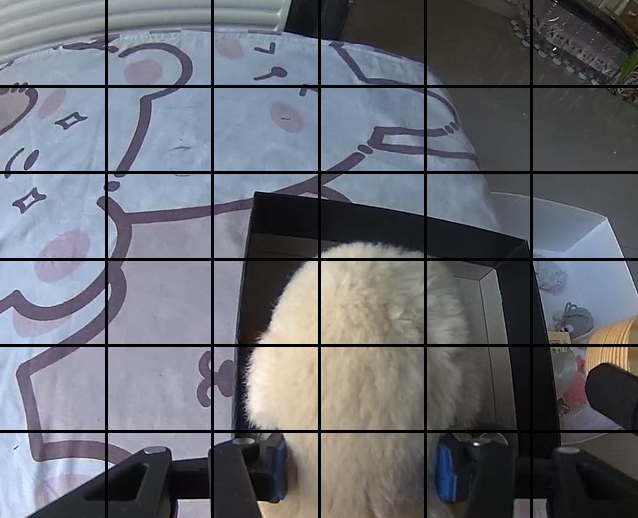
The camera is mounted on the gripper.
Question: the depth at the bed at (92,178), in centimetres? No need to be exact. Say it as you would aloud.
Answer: Thirty-one centimetres

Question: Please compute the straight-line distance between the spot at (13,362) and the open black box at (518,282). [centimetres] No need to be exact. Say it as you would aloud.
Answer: Thirty-eight centimetres

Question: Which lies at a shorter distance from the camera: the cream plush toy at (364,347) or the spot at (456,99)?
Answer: The cream plush toy at (364,347)

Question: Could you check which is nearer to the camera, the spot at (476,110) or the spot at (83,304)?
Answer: The spot at (83,304)

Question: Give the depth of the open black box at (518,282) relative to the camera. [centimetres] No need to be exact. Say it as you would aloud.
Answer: Twenty-eight centimetres

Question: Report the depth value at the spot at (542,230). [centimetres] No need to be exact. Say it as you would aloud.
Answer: Fifty-five centimetres

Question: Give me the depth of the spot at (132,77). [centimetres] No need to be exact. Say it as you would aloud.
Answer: Thirty-eight centimetres

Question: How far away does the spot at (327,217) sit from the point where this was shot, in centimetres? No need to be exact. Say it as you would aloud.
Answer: Twenty-seven centimetres

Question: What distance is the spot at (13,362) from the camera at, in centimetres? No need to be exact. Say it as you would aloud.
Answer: Twenty-three centimetres

